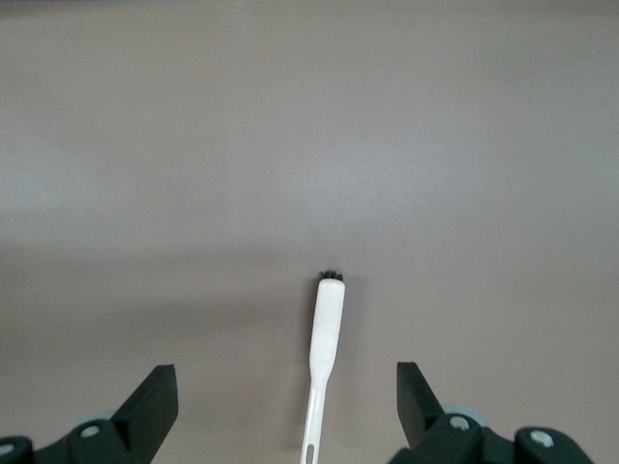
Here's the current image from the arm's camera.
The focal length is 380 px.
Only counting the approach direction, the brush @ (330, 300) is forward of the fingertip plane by 36.5 centimetres.
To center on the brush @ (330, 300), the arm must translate right.
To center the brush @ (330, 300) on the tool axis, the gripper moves 4.0 centimetres right and 7.8 centimetres down.
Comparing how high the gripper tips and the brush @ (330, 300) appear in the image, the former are lower.
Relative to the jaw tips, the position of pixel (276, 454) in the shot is lower.
